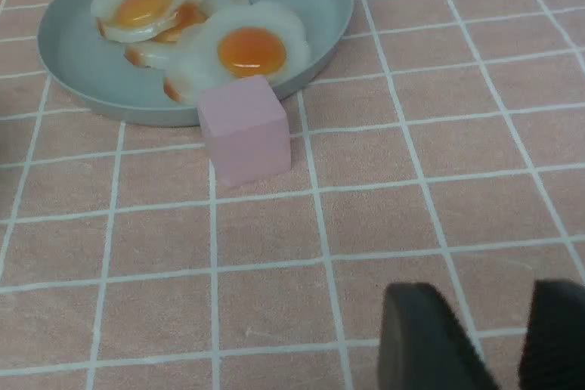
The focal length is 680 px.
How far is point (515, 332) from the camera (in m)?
0.250
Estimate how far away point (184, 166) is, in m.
0.337
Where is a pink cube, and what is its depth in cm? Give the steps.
Pixel: (242, 112)
Opposite edges: (233, 83), (259, 178)
Size in the image = √((259 − 233)² + (178 − 83)²) = 98 px
Actual size ≈ 4.6 cm
Distance = focal length × actual size ÷ size in the image = 680 × 4.6 ÷ 98 = 31.9 cm
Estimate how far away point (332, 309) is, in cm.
26.8
